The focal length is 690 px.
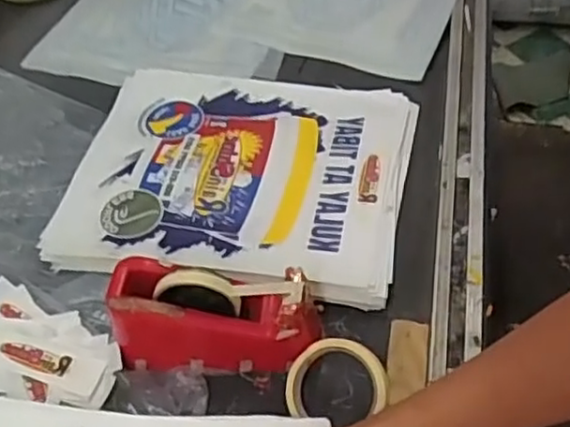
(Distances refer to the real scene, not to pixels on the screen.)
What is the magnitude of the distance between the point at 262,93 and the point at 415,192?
0.278m

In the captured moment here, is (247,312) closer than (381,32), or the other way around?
(247,312)

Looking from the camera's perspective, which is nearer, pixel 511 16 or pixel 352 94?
pixel 352 94

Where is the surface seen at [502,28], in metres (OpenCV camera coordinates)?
(0.666, -0.566, 2.097)

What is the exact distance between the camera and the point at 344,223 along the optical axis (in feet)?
2.542

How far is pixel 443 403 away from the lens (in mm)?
476

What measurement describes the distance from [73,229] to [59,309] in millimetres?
108

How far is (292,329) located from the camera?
2.064 ft

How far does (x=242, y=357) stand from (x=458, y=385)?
25.9cm

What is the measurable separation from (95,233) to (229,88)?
29.2 cm

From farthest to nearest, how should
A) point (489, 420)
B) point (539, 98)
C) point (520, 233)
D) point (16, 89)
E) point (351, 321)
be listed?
1. point (539, 98)
2. point (520, 233)
3. point (16, 89)
4. point (351, 321)
5. point (489, 420)

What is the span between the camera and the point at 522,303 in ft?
5.165

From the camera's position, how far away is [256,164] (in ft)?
2.836

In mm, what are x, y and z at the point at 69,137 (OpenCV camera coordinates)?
(-295, -105, 947)

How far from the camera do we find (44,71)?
105.7cm

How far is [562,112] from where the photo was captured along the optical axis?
1880 mm

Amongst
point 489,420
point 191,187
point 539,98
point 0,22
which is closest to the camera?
point 489,420

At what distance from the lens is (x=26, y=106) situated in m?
0.997

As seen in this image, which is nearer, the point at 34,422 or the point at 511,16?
the point at 34,422

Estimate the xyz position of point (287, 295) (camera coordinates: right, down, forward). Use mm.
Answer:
(2, 75, 626)

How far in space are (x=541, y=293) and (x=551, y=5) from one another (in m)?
0.881

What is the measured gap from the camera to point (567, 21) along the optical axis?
2023 mm

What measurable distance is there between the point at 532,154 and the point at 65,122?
1.300 metres
